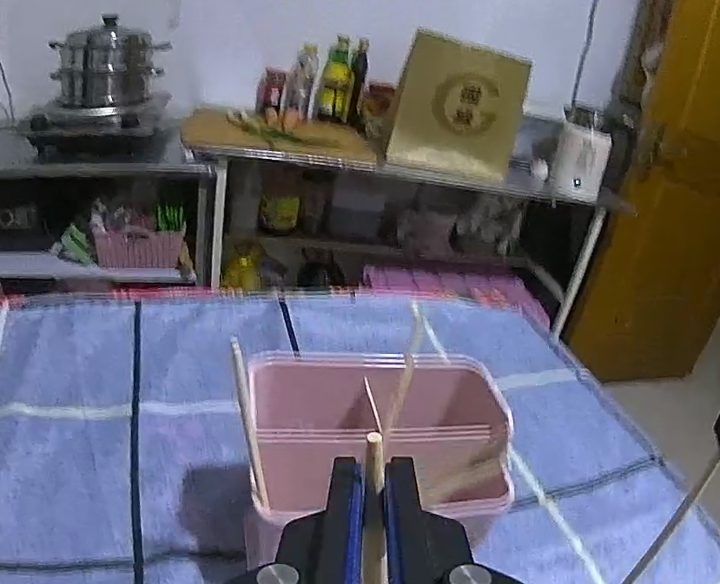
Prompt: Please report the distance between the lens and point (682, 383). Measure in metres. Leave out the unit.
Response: 1.976

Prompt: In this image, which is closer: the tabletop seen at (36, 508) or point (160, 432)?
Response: tabletop seen at (36, 508)

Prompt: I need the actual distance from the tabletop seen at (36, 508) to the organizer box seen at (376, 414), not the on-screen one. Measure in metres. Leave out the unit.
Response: 0.266

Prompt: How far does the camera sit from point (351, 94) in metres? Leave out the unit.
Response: 1.493

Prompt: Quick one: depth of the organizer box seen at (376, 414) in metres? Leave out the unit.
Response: 0.320

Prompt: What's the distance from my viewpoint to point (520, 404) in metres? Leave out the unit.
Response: 0.537

